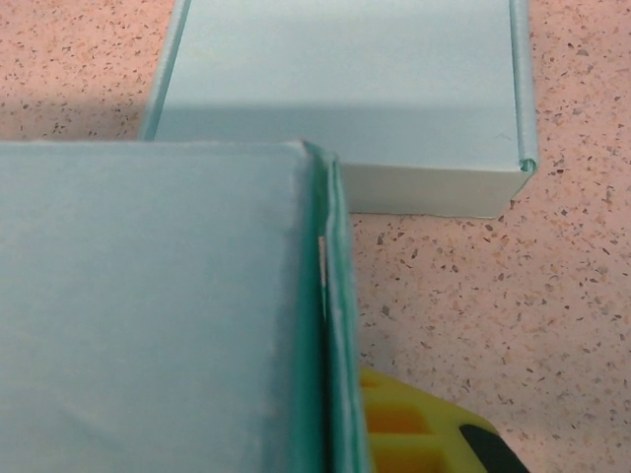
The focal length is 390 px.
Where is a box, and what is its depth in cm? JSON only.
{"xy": [410, 88], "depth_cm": 14.8}
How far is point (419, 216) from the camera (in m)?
0.175
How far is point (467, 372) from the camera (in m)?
0.152
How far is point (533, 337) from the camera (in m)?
0.154
